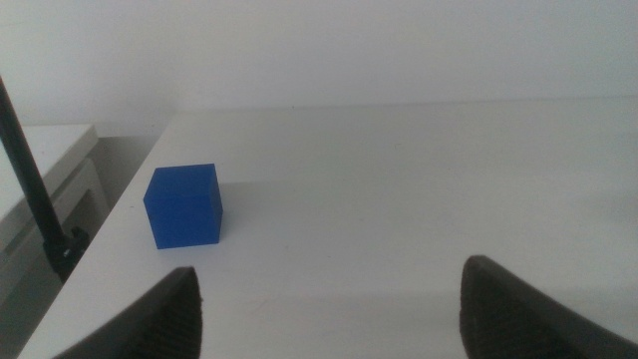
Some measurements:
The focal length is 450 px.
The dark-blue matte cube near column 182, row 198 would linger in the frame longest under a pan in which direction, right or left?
left
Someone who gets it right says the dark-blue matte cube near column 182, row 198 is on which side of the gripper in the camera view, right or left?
left
